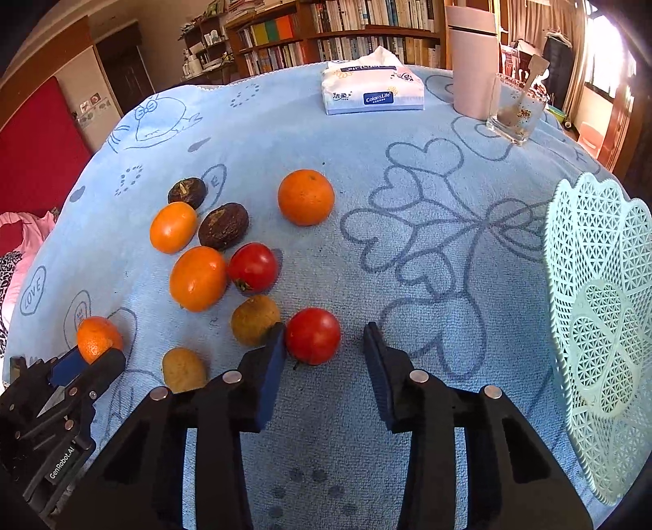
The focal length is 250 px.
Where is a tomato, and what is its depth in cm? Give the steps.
Position in the image: (313, 334)
Endpoints: (287, 327), (338, 344)
Apparent size = √((338 − 287)² + (344 − 327)²) = 54 px
Physical size ≈ 2.6 cm
Distance = focal length × physical size / apparent size = 250 × 2.6 / 54 = 12.0 cm
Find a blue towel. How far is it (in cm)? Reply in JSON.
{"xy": [428, 245], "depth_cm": 14.8}
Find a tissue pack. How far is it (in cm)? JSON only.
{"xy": [374, 81], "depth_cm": 23.4}
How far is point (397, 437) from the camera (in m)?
0.094
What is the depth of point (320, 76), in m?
0.337
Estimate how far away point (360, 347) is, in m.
0.122
